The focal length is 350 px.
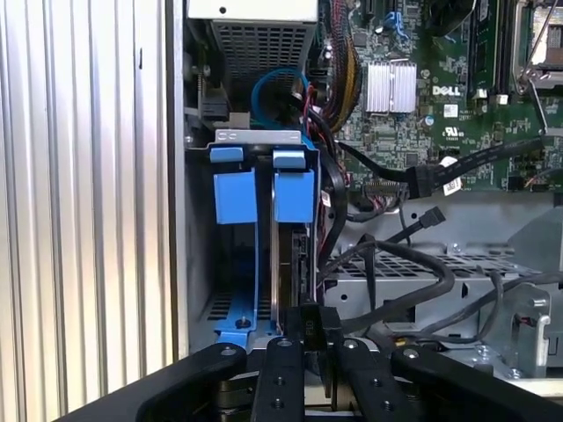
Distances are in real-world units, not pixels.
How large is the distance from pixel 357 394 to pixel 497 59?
0.318m

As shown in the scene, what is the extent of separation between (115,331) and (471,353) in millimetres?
310

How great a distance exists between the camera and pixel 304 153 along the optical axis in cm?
18.3

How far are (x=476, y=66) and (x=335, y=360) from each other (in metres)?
0.303

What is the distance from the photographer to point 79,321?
13.18 inches

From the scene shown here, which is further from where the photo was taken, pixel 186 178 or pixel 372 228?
pixel 372 228

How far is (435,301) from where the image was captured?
0.807 feet

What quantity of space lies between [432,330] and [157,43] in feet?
1.103

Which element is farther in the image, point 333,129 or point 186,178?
point 333,129

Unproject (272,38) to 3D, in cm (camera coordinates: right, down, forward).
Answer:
(-0.5, -9.5, 18.6)

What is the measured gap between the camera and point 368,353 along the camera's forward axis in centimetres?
10.8

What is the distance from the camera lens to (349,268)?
10.62 inches

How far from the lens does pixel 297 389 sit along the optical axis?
0.086 metres

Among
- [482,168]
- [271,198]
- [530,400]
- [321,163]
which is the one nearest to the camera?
[530,400]

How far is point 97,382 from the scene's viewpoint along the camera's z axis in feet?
1.116

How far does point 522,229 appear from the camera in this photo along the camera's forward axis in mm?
288

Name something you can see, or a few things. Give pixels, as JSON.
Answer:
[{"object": "loose black disk wire plug", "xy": [430, 217]}]

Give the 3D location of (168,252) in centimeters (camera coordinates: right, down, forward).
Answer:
(-11.0, 3.7, 33.5)
